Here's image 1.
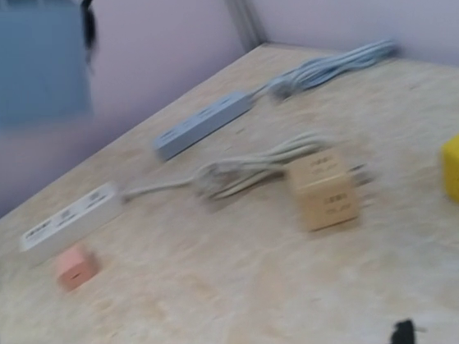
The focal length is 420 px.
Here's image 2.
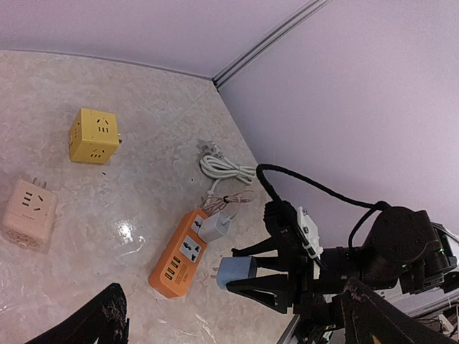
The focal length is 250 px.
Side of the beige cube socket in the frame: left.
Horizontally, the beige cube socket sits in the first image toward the right.
